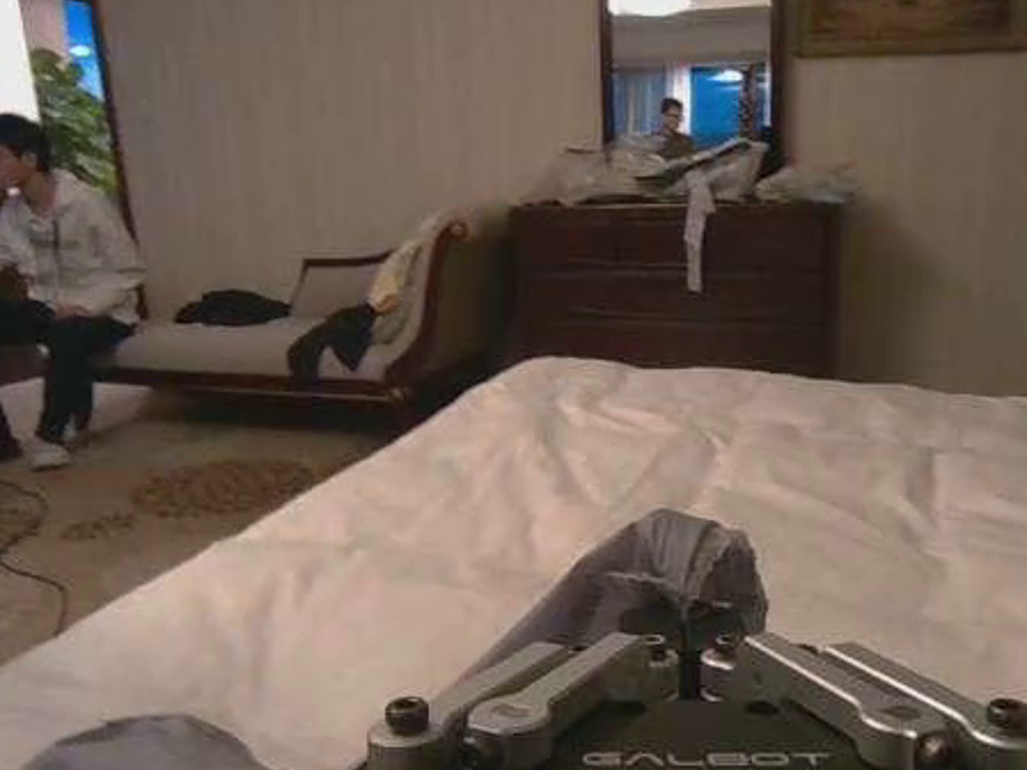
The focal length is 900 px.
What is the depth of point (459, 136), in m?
3.798
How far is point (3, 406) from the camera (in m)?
3.511
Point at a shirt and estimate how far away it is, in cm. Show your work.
Pixel: (79, 260)
Endpoints: (46, 301), (107, 199)
Span in the image = sqrt((107 - 46)^2 + (301 - 199)^2) = 119 px
True span ≈ 45.9 cm
Distance from the camera = focal length * true span / span in the image = 900 * 45.9 / 119 = 347.1 cm
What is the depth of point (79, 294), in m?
3.490
